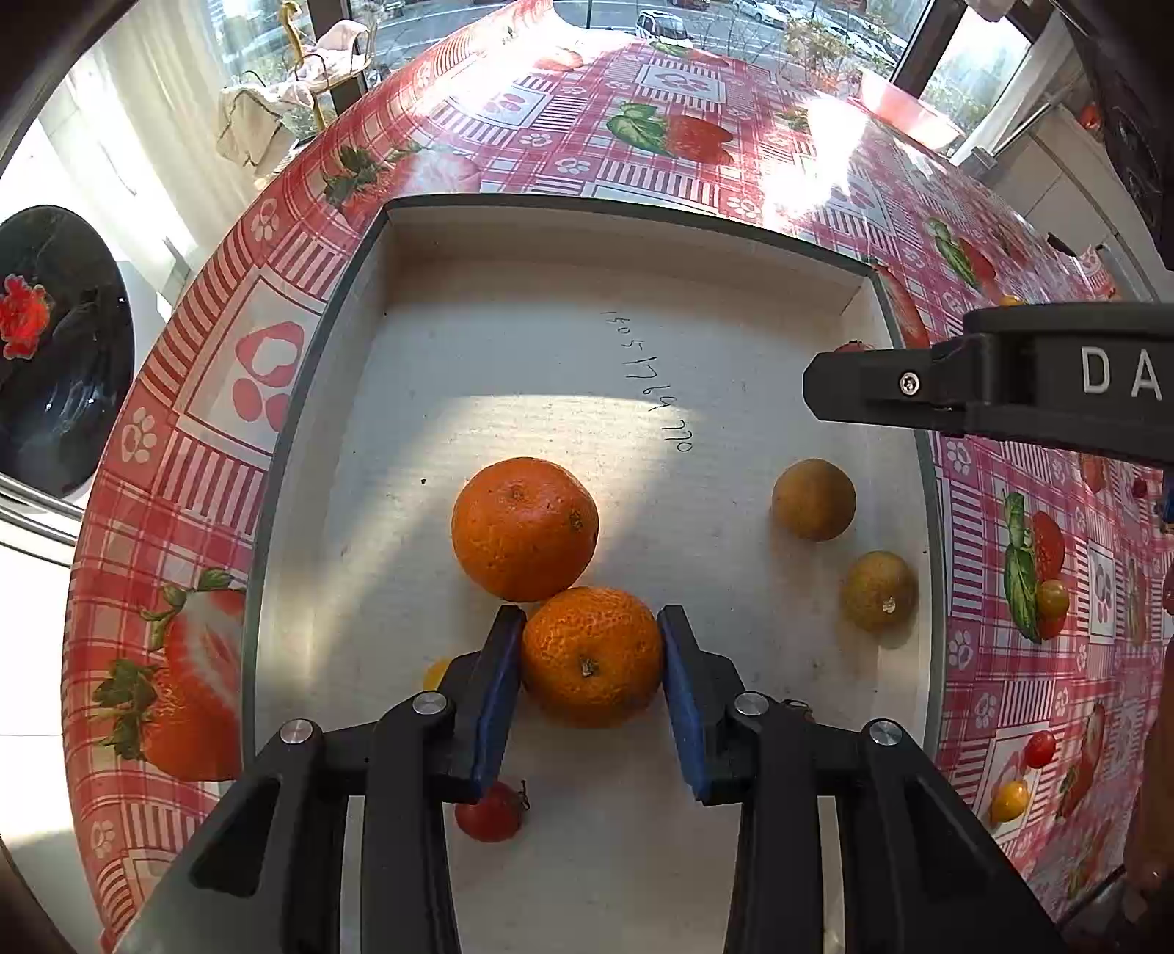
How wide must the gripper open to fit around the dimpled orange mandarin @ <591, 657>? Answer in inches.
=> 1.3 in
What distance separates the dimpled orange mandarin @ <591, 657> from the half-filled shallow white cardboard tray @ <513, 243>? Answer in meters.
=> 0.156 m
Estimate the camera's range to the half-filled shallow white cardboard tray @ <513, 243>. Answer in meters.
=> 0.160 m
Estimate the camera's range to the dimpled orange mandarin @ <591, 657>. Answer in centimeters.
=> 9.9 cm
